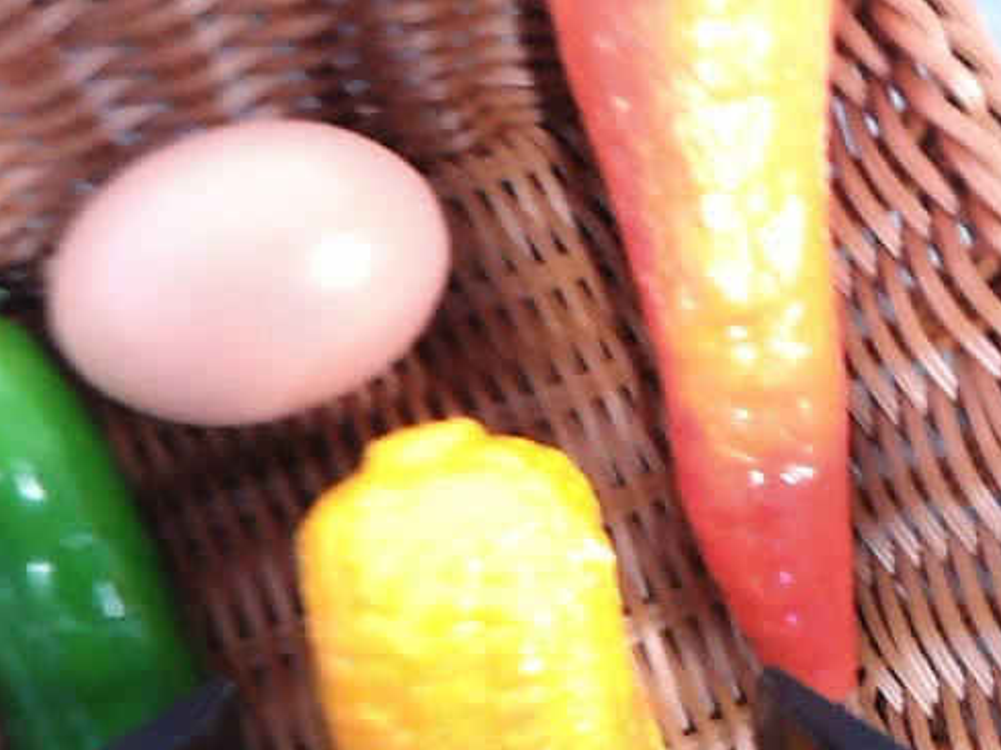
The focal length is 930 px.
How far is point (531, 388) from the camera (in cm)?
16.7
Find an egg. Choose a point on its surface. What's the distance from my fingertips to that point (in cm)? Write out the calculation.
Where the fingertips would meet: pixel (508, 698), depth ≈ 12.3 cm
Egg: pixel (250, 269), depth ≈ 13.0 cm
Ahead = object depth - fingertip depth = 13.0 - 12.3 = 0.7 cm
Right of the fingertips ≈ -3.6 cm
Down from the fingertips ≈ -5.8 cm
Straight-line distance = √(ahead² + right² + down²) = √(0.7² + (-3.6)² + (-5.8)²) = 6.9 cm
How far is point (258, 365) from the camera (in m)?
0.137
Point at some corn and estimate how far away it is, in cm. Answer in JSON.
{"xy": [486, 699], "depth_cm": 11.3}
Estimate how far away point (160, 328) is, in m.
0.133
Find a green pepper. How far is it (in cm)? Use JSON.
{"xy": [5, 515], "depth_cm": 13.2}
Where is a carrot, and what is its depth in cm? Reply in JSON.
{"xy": [731, 310], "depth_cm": 12.9}
